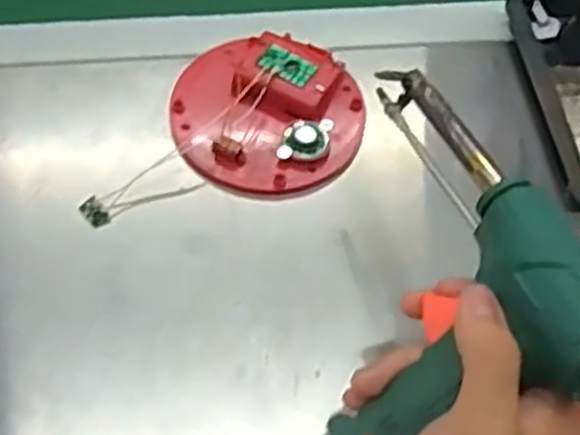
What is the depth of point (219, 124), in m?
0.457
